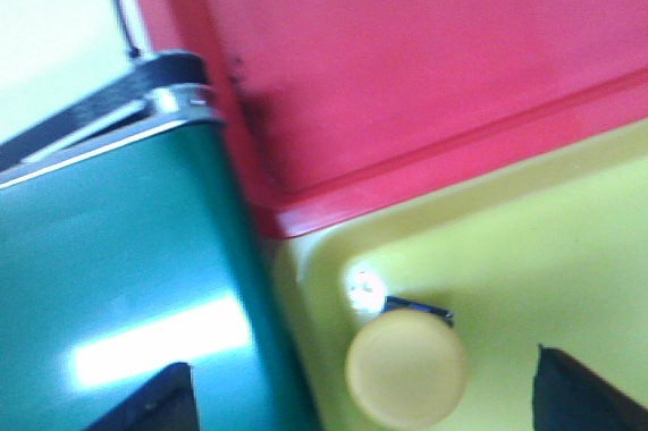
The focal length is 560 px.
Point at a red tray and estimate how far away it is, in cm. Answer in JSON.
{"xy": [454, 79], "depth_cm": 25.0}
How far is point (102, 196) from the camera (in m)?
0.19
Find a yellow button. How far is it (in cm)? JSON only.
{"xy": [405, 370], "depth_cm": 17.4}
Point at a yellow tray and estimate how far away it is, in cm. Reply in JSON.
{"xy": [590, 248], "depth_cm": 24.5}
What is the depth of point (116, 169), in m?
0.19
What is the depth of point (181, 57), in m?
0.19
